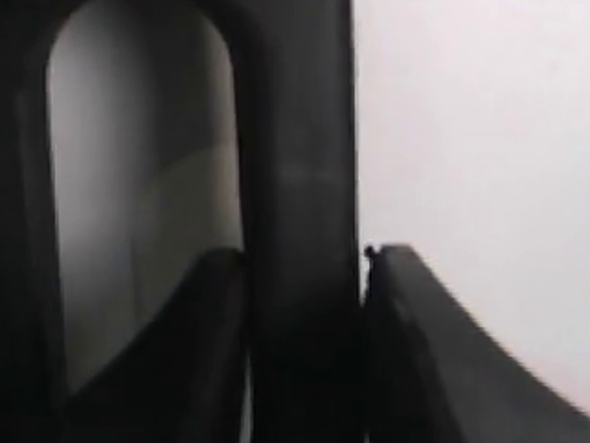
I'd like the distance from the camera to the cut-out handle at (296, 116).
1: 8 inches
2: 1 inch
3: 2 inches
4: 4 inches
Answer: 4: 4 inches
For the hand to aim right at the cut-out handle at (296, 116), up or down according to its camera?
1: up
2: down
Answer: 1: up
